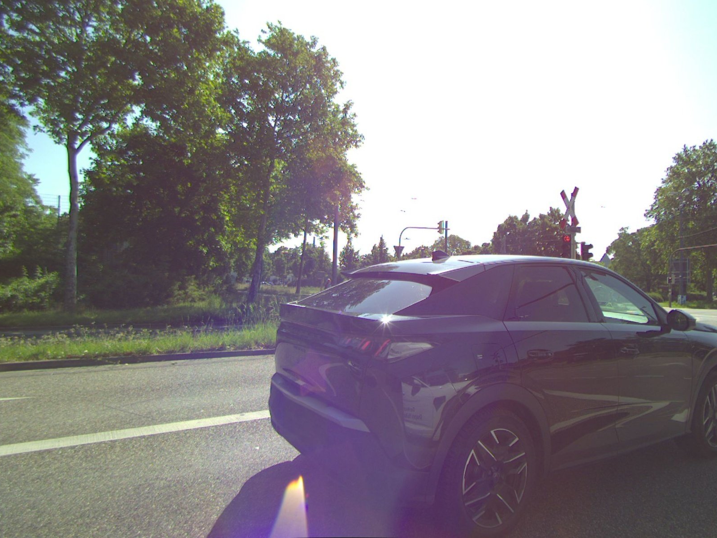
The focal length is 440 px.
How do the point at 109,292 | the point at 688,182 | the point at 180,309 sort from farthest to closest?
the point at 688,182
the point at 109,292
the point at 180,309

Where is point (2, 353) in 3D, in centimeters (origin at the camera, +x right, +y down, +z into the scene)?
(-530, 120, 643)

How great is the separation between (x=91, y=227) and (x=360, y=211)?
21008mm

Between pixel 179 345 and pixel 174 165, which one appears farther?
pixel 174 165

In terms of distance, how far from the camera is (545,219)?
63.0 metres

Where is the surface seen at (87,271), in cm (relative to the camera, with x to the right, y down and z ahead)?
(-1294, 9, 2071)

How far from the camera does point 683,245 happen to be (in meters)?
49.2

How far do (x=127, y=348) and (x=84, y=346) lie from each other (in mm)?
657

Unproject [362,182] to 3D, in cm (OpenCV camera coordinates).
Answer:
(22, -503, 2672)

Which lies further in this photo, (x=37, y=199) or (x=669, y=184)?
(x=37, y=199)

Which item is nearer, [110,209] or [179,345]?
[179,345]

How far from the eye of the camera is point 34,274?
1699 cm

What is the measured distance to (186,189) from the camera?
28468 millimetres

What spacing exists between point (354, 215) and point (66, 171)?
25345mm

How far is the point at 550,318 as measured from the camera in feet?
10.6

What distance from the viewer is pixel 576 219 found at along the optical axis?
14.2 metres

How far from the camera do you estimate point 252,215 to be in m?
39.4

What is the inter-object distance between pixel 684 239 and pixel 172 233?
52477 millimetres

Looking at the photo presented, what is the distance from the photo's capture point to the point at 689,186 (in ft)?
173

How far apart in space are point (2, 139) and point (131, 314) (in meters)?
11.0

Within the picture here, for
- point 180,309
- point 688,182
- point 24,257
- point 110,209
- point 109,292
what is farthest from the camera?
point 688,182

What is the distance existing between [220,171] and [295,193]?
21.9ft

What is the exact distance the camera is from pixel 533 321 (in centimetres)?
335
